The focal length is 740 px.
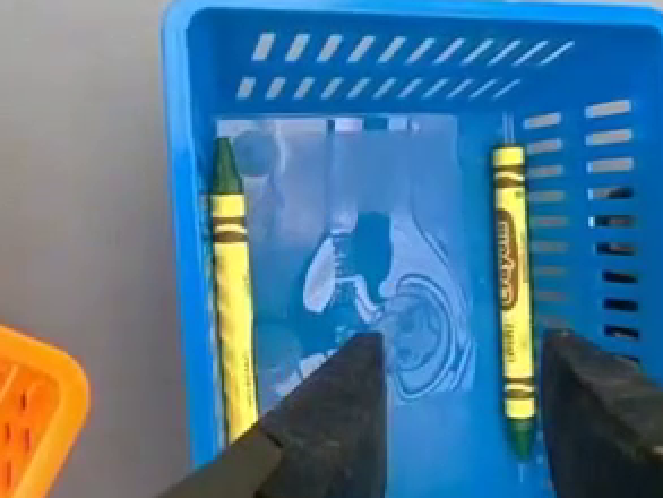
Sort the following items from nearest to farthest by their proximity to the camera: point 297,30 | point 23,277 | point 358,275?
point 297,30 → point 23,277 → point 358,275

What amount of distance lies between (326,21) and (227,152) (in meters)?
0.053

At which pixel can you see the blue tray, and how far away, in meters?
(417, 55), 0.168 meters

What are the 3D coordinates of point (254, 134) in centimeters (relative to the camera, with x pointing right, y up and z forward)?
(-1.9, 2.9, 19.3)

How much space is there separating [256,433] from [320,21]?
0.306 feet

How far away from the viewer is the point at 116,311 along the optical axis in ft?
0.611

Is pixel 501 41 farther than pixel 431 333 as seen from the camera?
No

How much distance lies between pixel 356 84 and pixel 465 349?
81 millimetres

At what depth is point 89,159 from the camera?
0.184 meters

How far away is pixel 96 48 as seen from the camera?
0.184 metres

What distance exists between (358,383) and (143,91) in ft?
0.406

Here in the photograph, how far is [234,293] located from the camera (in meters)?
0.185

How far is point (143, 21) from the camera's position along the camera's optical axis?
0.187 metres

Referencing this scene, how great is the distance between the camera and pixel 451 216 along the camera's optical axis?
20.9 centimetres

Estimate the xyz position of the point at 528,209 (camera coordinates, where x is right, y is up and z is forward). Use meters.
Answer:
(0.057, 0.011, 0.210)

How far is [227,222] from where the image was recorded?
183mm

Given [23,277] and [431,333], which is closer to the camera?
[23,277]

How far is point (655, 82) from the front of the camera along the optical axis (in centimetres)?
16.5
